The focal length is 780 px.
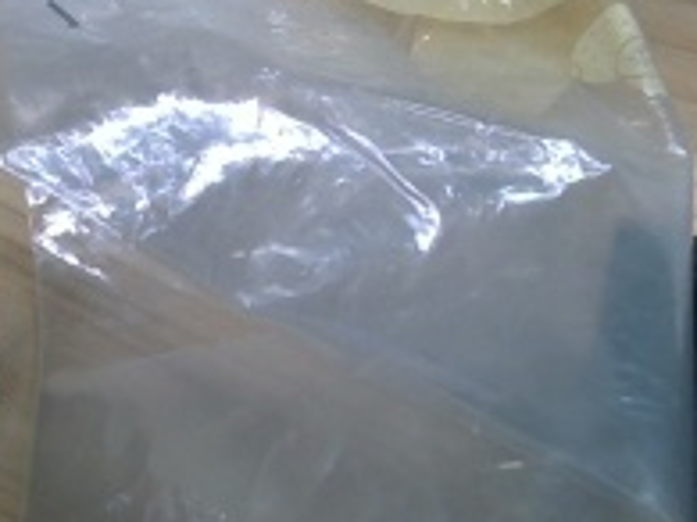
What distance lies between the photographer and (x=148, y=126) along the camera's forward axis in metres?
0.100

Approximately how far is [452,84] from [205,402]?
5.5cm

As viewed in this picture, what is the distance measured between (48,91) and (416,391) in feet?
0.207

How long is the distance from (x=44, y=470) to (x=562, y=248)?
65 mm

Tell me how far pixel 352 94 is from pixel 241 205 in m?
0.022

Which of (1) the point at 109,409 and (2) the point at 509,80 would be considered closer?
(1) the point at 109,409

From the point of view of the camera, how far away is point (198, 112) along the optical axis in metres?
0.101

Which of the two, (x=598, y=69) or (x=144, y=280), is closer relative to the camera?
(x=144, y=280)

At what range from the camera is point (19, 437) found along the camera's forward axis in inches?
3.30

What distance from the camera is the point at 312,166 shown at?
0.100 m

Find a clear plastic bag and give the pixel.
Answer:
[330,255]

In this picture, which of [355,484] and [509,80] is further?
[509,80]

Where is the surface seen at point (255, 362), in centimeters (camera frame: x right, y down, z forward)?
(-1.1, 1.2, 9.0)

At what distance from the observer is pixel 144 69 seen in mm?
105

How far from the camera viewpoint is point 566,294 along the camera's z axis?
9.4cm

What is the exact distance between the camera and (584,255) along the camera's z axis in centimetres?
9.7

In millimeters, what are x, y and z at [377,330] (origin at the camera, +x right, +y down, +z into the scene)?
(3, 8, 93)

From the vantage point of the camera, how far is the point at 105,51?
0.348 ft
